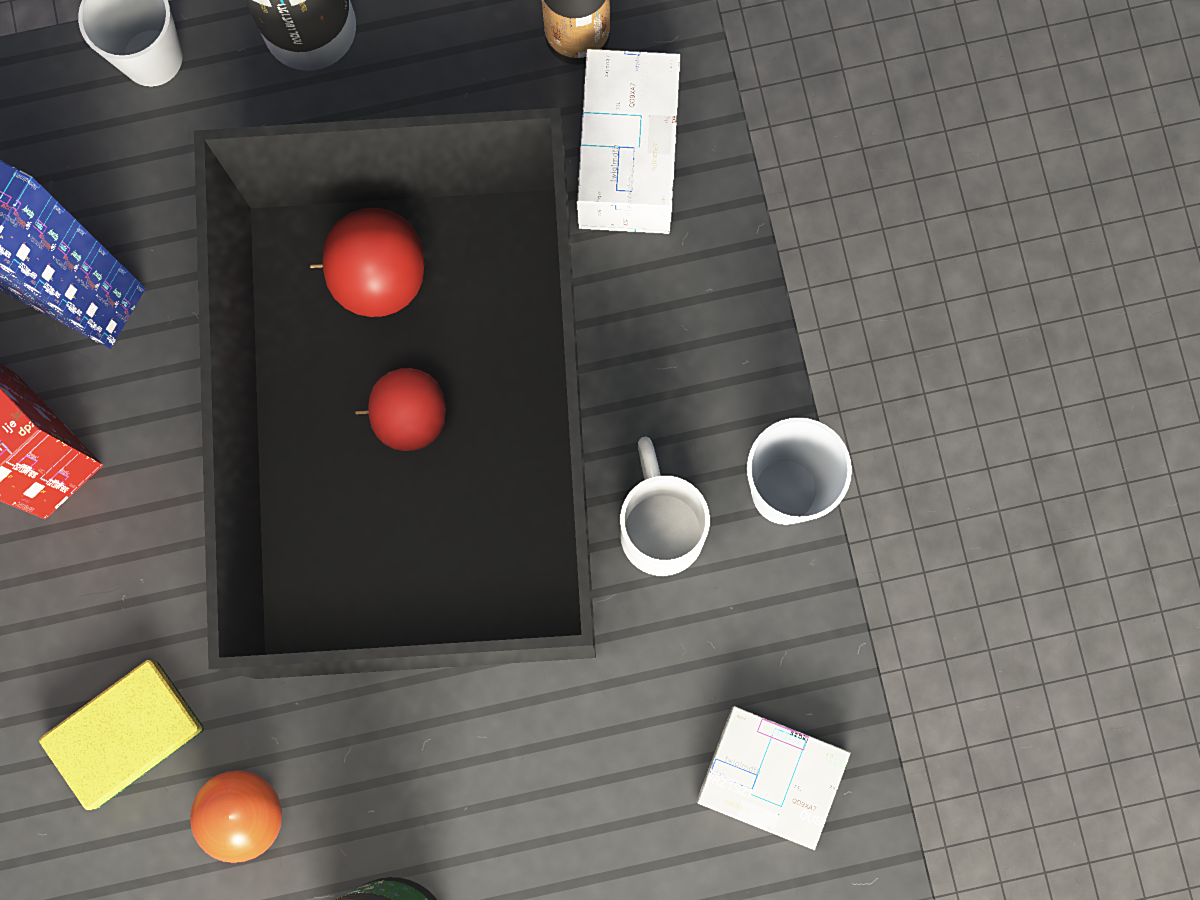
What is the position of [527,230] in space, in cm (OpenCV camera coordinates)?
(-5.8, -17.4, 146.5)

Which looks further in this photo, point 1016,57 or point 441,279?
point 1016,57

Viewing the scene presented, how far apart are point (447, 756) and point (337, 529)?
0.19 meters

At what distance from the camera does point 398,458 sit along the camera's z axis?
143.6cm

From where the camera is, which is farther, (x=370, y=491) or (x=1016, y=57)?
(x=1016, y=57)

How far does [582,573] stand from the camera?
1253 millimetres

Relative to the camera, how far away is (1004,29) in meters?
2.33

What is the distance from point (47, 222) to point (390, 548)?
36.3cm

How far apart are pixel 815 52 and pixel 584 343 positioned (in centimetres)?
100.9

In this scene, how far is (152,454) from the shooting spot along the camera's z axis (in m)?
1.44

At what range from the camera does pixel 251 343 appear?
4.713ft

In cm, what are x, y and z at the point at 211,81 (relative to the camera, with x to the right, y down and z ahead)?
(-31.4, -29.8, 149.1)

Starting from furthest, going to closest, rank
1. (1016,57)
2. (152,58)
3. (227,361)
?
(1016,57) → (152,58) → (227,361)

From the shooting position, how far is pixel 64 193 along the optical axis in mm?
1477

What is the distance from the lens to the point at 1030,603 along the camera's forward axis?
2.21 metres

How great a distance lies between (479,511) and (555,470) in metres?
0.07

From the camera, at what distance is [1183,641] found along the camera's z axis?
220.2cm
